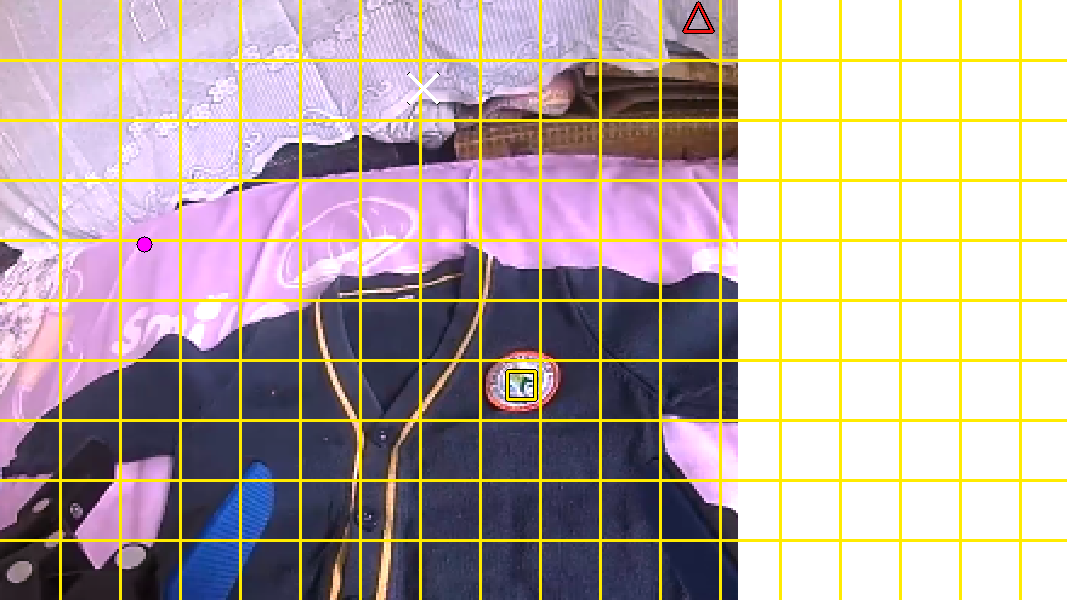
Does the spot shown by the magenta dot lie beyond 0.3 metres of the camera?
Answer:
yes
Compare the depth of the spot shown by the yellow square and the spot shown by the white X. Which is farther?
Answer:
the spot shown by the white X
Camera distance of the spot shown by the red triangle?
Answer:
0.366 metres
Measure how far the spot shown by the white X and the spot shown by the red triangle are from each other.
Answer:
0.373 metres
